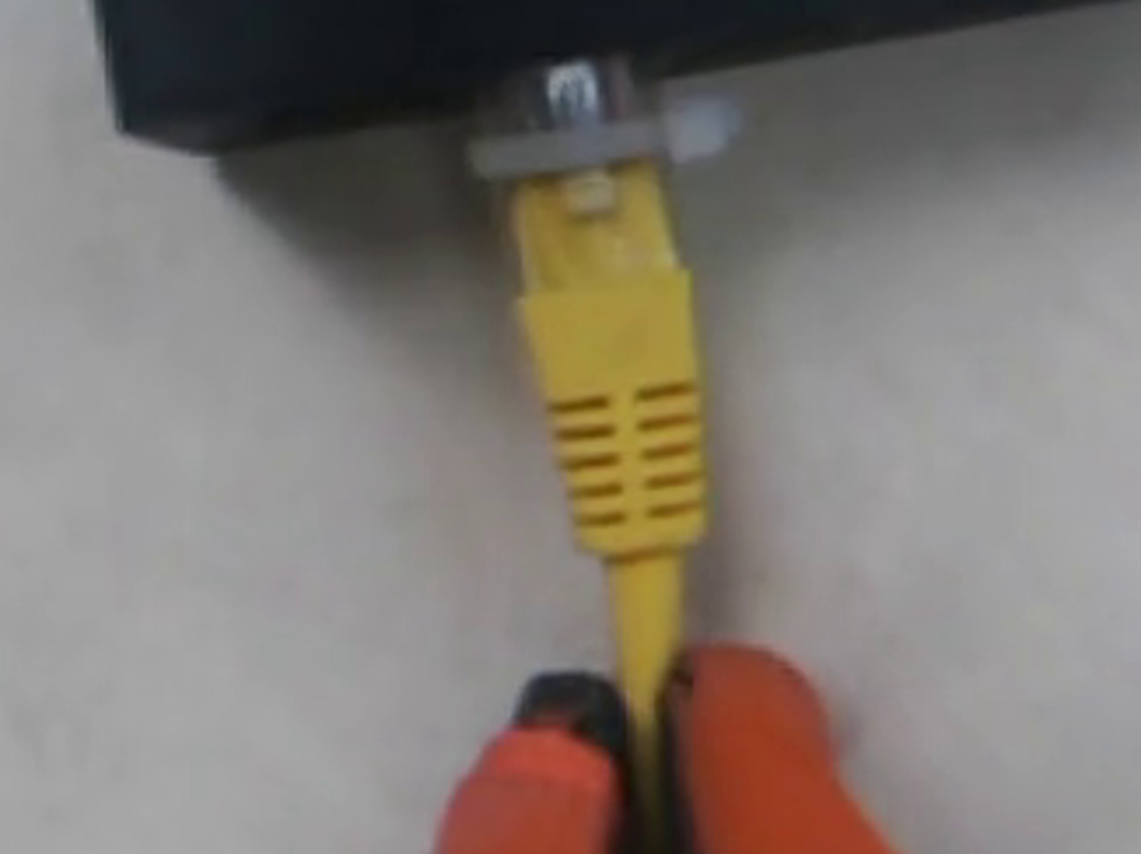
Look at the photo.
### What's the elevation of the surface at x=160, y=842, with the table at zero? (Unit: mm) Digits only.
0

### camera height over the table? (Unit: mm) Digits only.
131

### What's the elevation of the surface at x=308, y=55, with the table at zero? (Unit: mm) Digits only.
24

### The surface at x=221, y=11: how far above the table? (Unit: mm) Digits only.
24

